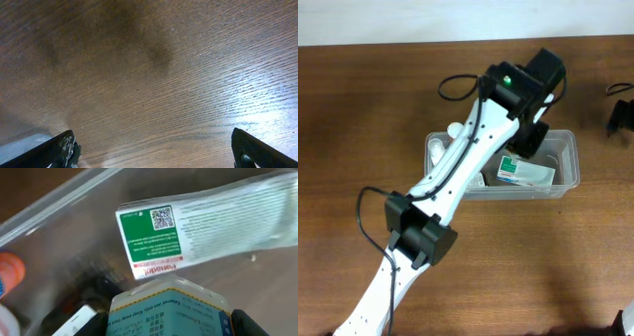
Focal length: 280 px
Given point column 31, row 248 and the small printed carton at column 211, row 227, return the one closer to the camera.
small printed carton at column 211, row 227
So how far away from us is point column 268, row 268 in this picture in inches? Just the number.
9.0
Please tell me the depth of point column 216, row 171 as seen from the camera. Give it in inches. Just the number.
7.9
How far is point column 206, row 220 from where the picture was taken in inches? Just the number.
6.9
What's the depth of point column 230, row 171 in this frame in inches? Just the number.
7.9
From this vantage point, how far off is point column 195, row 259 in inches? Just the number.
7.4
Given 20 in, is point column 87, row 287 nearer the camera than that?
Yep.
